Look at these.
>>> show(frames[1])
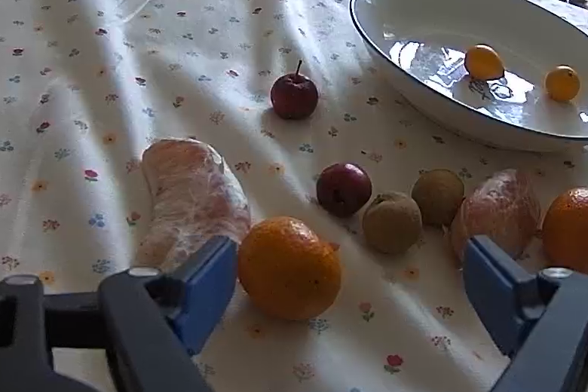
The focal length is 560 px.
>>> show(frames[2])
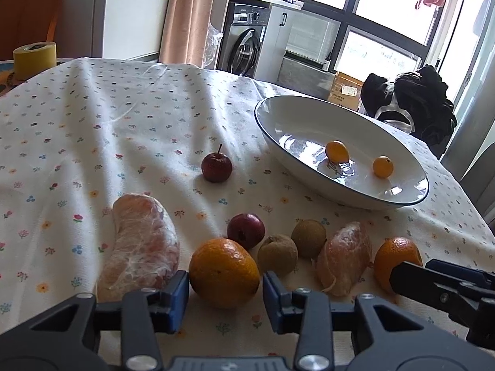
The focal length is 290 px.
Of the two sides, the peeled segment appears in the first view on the right.
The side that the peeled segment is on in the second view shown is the left.
